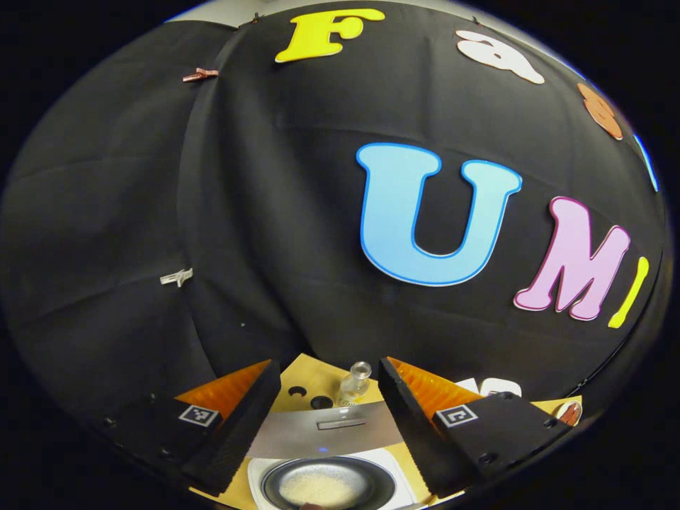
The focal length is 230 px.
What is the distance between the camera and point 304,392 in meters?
0.475

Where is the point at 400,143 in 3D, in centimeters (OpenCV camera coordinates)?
(12.2, -24.8, 38.5)

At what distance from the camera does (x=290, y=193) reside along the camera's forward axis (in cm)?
48.0

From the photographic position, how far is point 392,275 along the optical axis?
46.9cm

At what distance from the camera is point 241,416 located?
0.228 ft

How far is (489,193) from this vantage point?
1.179ft

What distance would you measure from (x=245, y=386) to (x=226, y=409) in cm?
2.6

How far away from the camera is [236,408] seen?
76 mm

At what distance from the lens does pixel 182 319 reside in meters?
0.580

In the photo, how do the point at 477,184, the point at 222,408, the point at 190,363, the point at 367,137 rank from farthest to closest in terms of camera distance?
the point at 190,363 → the point at 367,137 → the point at 477,184 → the point at 222,408

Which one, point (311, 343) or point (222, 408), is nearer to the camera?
point (222, 408)

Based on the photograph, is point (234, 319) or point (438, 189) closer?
point (438, 189)

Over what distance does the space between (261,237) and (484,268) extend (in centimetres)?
51.6

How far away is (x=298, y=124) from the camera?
1.409 feet

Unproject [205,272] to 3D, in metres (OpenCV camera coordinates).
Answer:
(-0.400, 0.058, 0.591)

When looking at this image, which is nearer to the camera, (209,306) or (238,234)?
(238,234)

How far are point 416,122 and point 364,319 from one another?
1.656ft

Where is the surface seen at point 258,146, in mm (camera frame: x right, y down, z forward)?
(-184, -287, 448)

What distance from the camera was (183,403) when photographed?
6.4cm

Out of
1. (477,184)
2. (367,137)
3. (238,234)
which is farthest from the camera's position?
(238,234)

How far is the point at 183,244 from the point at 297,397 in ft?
1.890

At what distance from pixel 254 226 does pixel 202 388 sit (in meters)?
0.483

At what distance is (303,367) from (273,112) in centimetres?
75.8
